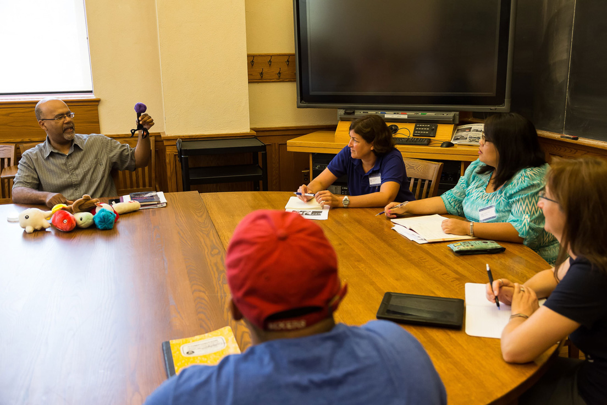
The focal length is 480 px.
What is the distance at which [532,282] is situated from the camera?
137 cm

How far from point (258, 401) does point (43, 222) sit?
1.77m

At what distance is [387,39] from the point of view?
372 cm

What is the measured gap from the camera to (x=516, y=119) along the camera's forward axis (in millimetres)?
1910

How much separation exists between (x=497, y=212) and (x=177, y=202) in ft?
5.00

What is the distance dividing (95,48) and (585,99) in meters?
3.59

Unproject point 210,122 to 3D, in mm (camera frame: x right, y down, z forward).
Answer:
(-760, -648, 3908)

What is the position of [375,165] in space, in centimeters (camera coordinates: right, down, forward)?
(39, -20, 258)

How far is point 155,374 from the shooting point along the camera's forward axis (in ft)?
3.45

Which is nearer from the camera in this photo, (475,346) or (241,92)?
(475,346)

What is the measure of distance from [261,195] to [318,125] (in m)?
2.07

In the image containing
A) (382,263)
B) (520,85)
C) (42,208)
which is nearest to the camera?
(382,263)

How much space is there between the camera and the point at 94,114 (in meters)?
4.05

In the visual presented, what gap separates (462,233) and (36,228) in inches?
69.1

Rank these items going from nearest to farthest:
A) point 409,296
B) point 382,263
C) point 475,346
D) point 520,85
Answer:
point 475,346
point 409,296
point 382,263
point 520,85

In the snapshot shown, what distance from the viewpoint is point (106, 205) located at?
85.5 inches

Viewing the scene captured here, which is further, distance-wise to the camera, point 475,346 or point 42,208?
point 42,208

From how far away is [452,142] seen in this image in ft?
11.4

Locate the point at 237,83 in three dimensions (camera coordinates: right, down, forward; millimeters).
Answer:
(-538, -966, 3887)

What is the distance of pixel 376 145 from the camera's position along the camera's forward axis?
8.29 feet

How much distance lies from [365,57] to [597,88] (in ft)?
5.84

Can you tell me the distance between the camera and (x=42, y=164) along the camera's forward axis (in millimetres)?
2803

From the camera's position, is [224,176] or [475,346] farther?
[224,176]
